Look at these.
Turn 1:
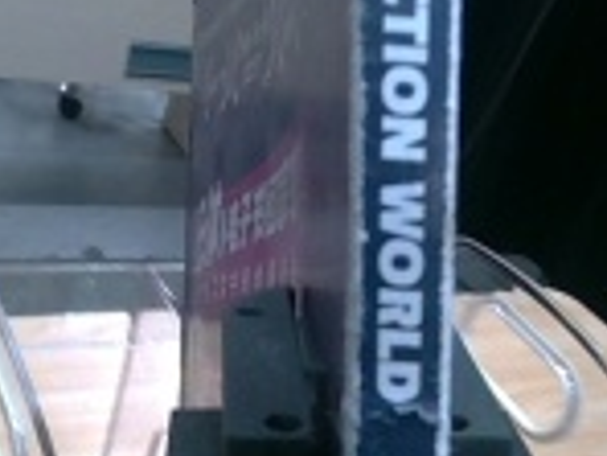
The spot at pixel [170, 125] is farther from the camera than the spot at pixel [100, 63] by seventy-four centimetres.
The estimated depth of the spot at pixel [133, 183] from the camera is two hundred seven centimetres.
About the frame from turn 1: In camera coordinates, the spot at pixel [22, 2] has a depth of one hundred fifty-two centimetres.
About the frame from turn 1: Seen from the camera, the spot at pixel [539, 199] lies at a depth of one hundred eighty-one centimetres.
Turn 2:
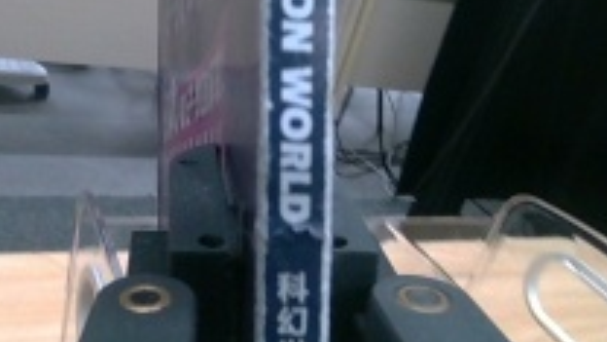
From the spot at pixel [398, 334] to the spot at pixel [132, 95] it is two hundred twenty centimetres.
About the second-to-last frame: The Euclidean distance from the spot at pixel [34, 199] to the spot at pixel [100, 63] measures thirty-nine centimetres.
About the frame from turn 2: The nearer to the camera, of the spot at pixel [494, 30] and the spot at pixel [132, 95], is the spot at pixel [494, 30].
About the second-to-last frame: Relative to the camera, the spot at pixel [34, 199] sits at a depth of one hundred eighty-eight centimetres.
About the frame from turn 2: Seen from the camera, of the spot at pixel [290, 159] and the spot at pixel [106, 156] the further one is the spot at pixel [106, 156].
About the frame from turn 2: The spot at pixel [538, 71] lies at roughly one hundred sixty-two centimetres from the camera.
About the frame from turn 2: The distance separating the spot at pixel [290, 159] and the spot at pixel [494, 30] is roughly one hundred sixty-six centimetres.
